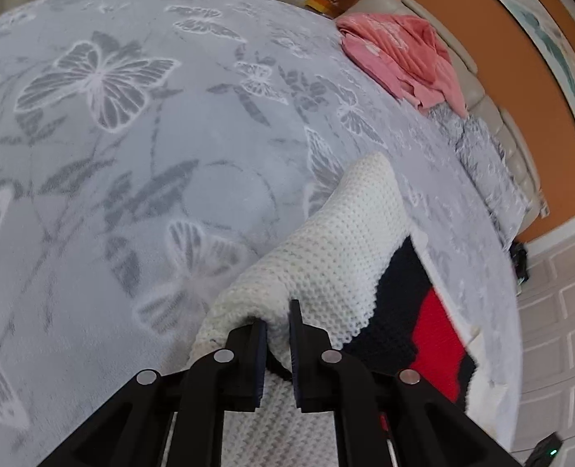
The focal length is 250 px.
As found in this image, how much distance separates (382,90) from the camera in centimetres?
58.4

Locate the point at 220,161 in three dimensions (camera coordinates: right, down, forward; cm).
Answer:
(-4.4, -4.8, 16.0)

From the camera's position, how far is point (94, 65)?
0.126 meters

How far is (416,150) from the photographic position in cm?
48.3

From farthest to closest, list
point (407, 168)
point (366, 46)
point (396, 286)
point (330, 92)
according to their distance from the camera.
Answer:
point (366, 46)
point (407, 168)
point (330, 92)
point (396, 286)

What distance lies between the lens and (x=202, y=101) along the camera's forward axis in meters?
0.174

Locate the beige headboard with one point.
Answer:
(485,96)

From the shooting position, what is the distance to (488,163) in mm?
921

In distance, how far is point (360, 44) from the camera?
0.587 meters

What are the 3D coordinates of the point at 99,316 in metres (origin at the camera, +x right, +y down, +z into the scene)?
(-0.082, 0.036, 0.084)

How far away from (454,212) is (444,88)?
31.61 inches

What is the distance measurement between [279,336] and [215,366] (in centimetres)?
4.6

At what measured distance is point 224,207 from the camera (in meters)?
0.147

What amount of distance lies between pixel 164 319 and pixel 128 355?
0.082ft

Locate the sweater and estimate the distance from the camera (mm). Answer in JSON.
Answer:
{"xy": [332, 254], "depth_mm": 135}

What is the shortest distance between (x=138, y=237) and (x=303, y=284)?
8.5cm

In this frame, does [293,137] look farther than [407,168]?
No

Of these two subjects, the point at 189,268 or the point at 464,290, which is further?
the point at 464,290

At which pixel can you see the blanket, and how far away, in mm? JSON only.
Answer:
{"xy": [113, 179], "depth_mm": 112}

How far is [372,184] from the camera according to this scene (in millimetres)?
176
